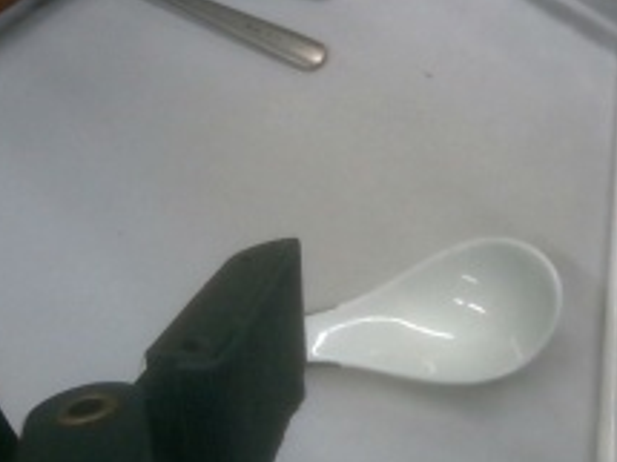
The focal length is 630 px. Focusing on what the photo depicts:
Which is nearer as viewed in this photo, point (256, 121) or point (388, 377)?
point (388, 377)

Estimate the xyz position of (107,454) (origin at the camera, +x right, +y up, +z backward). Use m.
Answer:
(-0.019, -0.021, -0.064)

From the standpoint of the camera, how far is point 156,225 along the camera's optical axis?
24.1cm

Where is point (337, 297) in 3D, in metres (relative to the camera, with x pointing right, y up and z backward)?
(0.010, -0.022, -0.208)

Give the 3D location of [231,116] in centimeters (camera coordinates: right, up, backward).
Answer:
(-2.8, 4.4, -25.2)

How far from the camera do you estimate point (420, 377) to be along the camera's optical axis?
0.587ft

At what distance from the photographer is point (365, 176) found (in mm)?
224

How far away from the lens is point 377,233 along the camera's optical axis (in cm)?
21.3

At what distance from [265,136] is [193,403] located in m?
0.182

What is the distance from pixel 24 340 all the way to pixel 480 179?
0.168 meters

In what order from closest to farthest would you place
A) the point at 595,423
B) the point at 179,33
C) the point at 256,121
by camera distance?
the point at 595,423, the point at 256,121, the point at 179,33

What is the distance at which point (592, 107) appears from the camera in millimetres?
208

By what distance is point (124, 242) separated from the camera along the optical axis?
242mm

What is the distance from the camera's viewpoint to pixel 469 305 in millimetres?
181

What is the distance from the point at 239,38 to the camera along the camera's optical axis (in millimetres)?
267

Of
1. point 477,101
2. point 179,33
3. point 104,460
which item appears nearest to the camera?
point 104,460

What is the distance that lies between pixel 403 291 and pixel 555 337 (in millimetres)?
49

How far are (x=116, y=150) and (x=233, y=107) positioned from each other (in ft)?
0.160

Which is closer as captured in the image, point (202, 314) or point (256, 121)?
point (202, 314)

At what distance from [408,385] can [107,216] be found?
0.131 m

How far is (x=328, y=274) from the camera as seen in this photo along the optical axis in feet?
0.697

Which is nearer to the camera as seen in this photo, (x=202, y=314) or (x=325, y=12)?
(x=202, y=314)

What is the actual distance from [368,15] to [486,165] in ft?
0.280
